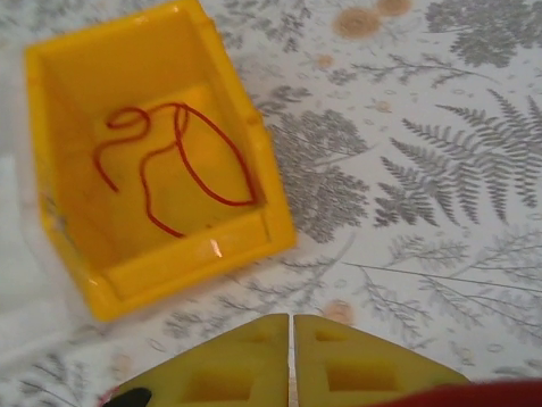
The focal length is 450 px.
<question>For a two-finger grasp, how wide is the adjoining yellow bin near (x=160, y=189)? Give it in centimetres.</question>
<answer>Around 12 centimetres across.</answer>
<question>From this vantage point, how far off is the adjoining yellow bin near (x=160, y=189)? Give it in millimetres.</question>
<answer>I'd say 311 millimetres.</answer>
